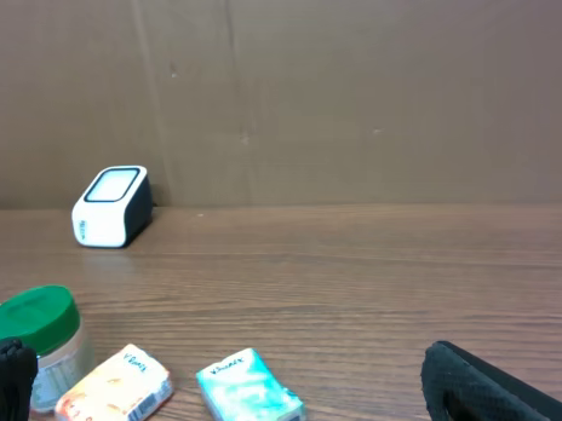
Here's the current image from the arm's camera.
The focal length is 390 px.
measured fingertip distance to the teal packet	20 centimeters
